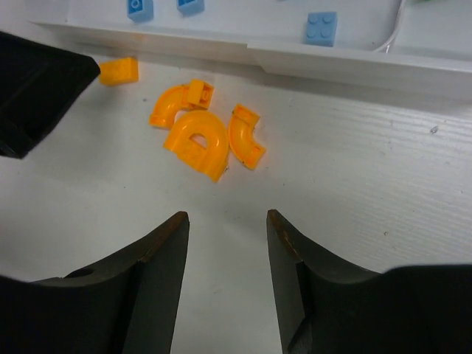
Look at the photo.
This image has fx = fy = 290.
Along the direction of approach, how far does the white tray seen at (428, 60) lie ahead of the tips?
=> Around 36 millimetres forward.
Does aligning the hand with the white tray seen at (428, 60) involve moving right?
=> yes
